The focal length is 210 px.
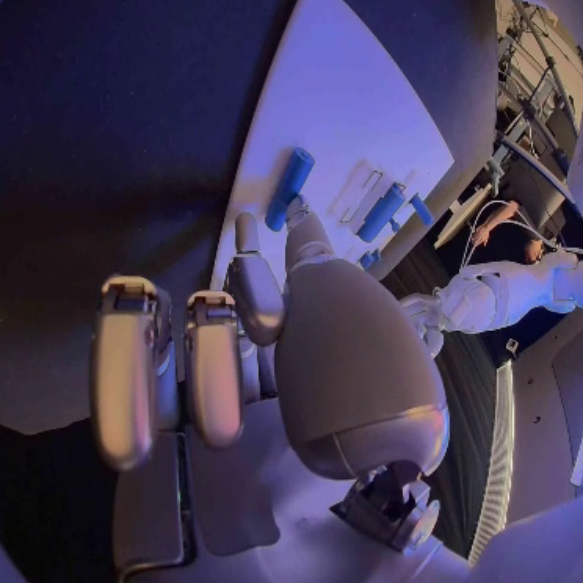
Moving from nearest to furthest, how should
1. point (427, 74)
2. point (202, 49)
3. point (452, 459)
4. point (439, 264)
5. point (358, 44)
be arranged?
point (202, 49) < point (358, 44) < point (427, 74) < point (452, 459) < point (439, 264)

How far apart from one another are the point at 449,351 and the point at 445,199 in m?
1.696

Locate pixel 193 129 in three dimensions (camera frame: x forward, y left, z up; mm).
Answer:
(84, 48, 62)

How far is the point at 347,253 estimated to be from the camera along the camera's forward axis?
1.023 feet

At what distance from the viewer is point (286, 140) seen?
114mm

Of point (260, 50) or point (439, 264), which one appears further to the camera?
point (439, 264)

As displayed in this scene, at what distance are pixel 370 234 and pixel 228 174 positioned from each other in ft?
0.552

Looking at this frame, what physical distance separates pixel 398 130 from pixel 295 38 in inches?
5.28

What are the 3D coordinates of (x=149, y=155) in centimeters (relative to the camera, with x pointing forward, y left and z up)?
(8.0, 6.9, 5.1)

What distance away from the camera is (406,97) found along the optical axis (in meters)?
0.131

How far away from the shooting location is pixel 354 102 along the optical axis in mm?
115

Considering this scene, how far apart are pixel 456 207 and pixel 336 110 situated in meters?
1.790

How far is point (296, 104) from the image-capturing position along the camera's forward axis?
99mm

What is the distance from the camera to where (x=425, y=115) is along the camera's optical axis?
6.24 inches

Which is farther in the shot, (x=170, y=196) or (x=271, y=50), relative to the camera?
(x=170, y=196)

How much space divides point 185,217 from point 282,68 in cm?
9.0

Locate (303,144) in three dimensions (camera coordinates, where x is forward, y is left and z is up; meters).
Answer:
(0.123, -0.008, 0.075)

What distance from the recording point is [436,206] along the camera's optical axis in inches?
17.90

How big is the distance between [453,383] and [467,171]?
67.34 inches

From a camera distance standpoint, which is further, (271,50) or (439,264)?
(439,264)

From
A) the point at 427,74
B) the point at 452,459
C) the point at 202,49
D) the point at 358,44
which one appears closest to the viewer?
the point at 202,49

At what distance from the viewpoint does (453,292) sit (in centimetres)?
34.6

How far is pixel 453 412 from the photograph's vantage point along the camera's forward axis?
52.32 inches
